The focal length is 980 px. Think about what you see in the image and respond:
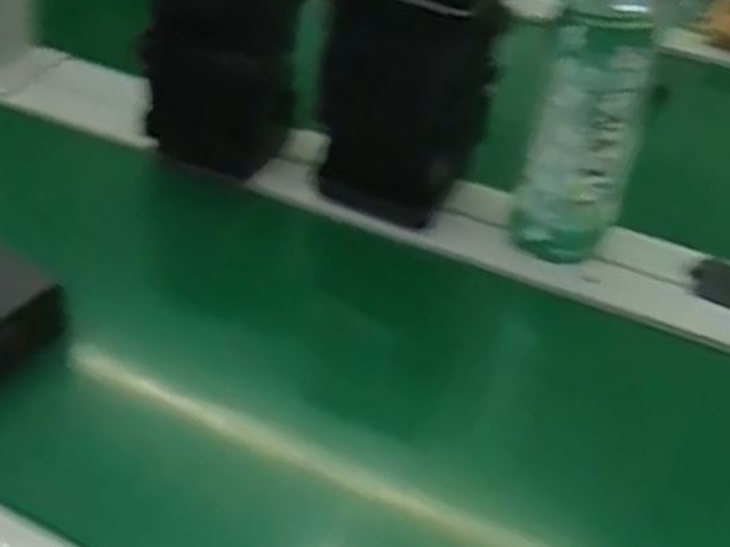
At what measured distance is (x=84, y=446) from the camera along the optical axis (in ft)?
2.951

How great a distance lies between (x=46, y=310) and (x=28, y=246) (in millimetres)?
541

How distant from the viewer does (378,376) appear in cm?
77.7

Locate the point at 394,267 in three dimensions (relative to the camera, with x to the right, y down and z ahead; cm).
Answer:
(2.2, -0.5, 74.2)

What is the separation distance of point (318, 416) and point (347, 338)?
0.082m

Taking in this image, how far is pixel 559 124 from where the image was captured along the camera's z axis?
1.938ft

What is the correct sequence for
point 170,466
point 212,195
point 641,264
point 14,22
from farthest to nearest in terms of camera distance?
point 170,466
point 14,22
point 212,195
point 641,264

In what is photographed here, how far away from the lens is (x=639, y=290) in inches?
25.54

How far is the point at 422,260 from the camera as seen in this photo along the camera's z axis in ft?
2.415

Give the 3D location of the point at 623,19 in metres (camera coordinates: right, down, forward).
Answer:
(0.145, -0.143, 0.556)

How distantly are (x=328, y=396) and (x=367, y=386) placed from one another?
0.113 feet

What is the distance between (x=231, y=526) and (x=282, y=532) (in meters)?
0.048

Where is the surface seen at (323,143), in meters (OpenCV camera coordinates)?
(-0.029, -0.092, 0.688)

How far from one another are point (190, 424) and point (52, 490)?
138 millimetres

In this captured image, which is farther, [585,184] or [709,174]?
[709,174]

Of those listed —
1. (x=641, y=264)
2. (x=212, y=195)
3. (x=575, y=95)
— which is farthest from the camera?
(x=212, y=195)

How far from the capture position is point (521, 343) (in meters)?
0.764

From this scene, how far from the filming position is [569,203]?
2.059ft

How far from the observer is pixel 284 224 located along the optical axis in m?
0.745

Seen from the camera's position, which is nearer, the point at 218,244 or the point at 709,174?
the point at 218,244

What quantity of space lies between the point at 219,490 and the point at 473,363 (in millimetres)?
305

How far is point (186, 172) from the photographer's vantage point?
0.733 meters
